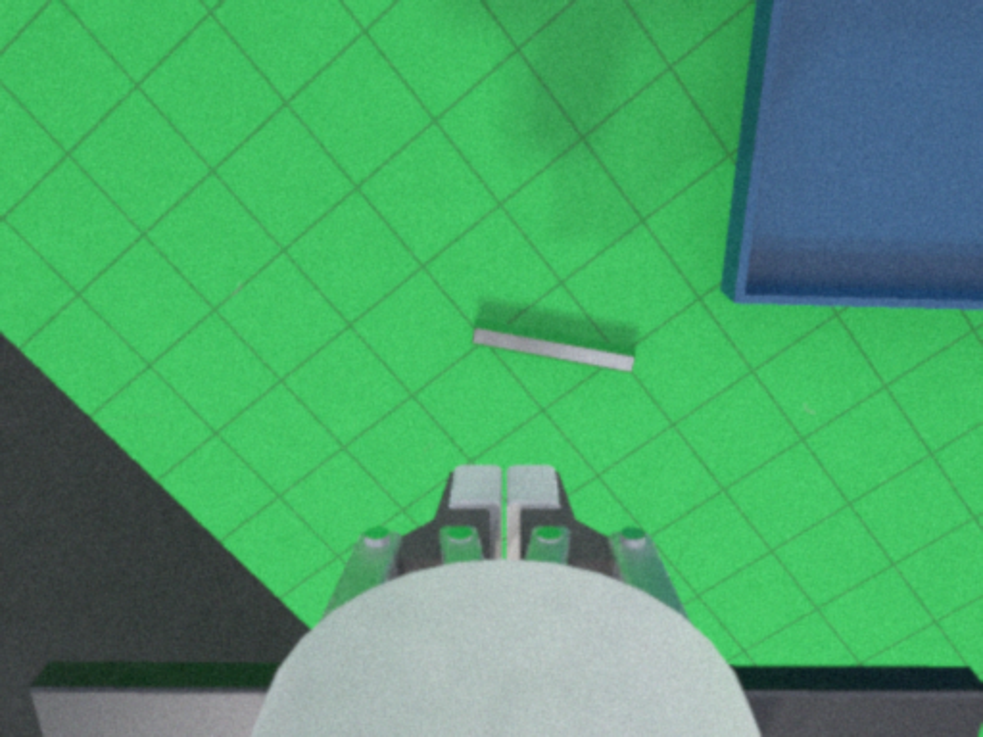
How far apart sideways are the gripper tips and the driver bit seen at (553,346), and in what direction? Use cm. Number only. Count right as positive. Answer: +1.4
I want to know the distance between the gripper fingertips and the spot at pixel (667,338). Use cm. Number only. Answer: 8.5
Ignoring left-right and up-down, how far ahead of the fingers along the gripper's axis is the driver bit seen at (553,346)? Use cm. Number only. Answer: 6.1
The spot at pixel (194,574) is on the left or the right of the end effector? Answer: left
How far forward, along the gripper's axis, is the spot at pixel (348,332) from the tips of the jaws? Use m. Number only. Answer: 0.069
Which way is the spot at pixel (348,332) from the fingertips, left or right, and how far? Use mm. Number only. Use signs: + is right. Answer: -47
